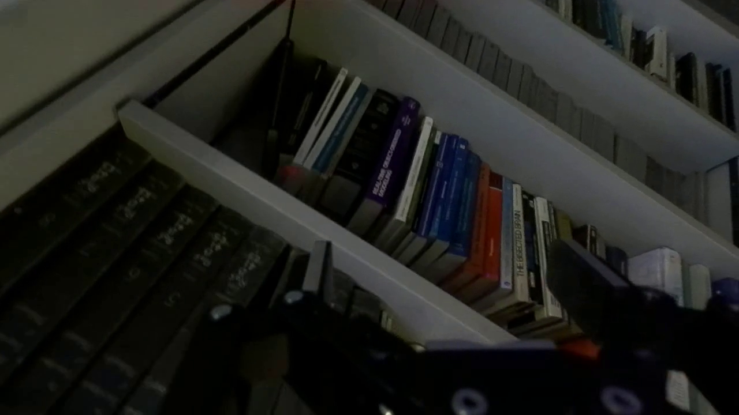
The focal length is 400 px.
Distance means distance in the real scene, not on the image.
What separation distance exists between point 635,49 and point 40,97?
4.195ft

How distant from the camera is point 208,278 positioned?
1.506 feet

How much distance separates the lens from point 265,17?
2.115ft

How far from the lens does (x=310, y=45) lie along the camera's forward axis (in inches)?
29.94

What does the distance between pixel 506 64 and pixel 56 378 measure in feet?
3.186

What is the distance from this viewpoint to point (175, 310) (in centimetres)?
43.4

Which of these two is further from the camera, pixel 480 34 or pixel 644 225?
pixel 480 34

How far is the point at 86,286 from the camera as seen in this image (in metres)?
0.408

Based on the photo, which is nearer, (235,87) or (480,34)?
(235,87)

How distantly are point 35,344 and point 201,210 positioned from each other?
20.4 centimetres

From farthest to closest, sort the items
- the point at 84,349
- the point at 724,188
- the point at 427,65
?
1. the point at 724,188
2. the point at 427,65
3. the point at 84,349

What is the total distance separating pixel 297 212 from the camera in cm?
47.8

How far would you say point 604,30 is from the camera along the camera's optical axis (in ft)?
3.321

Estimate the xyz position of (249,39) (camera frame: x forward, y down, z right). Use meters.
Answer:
(0.638, -0.271, -0.185)

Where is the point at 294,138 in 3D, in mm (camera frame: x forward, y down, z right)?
(677, -117, -119)

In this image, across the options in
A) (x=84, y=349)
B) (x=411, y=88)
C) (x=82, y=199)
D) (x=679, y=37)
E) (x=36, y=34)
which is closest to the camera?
(x=36, y=34)

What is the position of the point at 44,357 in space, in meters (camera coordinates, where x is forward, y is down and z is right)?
(0.374, 0.143, -0.302)

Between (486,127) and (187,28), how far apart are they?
506mm

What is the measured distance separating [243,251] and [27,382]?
0.748 ft

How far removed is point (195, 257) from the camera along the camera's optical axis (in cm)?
46.6

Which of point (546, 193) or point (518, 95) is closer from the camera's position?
point (546, 193)

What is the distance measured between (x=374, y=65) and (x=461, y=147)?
8.83 inches

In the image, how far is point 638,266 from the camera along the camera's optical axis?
2.487 feet
